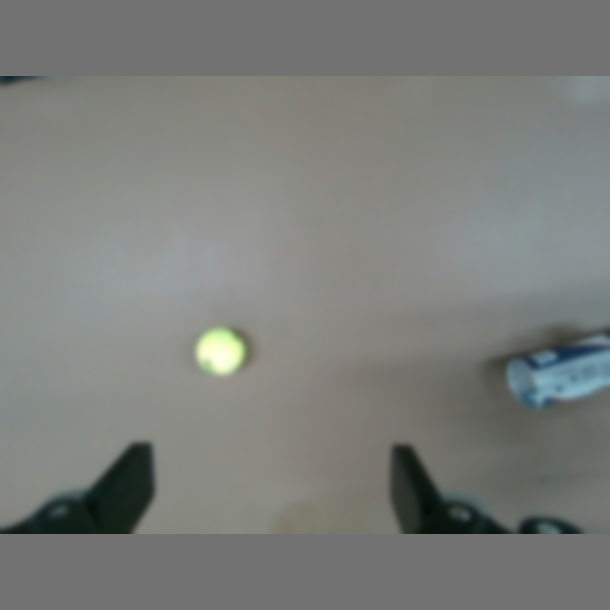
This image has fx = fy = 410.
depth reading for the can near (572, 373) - 56cm.
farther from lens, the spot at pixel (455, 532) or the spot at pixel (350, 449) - The spot at pixel (350, 449).
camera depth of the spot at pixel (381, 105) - 61cm.
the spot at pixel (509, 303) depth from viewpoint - 63cm.
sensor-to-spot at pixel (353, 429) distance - 64cm.
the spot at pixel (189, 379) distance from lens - 64cm.
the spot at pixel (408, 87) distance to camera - 61cm.
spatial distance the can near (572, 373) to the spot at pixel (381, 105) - 47cm.
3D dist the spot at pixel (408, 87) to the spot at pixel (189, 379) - 56cm.
